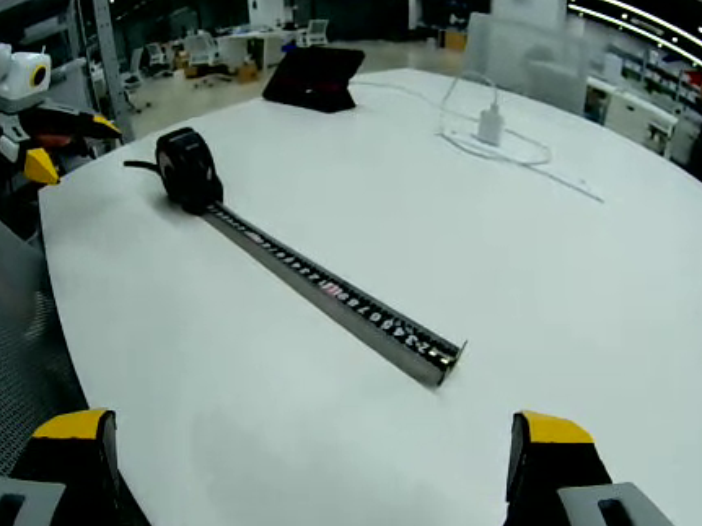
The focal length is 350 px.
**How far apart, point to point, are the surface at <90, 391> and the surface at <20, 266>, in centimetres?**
That's roughly 20.9 cm.

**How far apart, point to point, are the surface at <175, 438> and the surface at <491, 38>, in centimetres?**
That's roughly 137.5 cm.

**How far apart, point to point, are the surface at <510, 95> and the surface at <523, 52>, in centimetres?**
That's roughly 33.0 cm.

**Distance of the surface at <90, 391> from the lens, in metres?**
Depth: 0.178 m.

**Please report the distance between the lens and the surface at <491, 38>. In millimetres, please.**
Depth: 984 mm.

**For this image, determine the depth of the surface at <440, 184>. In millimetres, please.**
I'd estimate 396 mm.

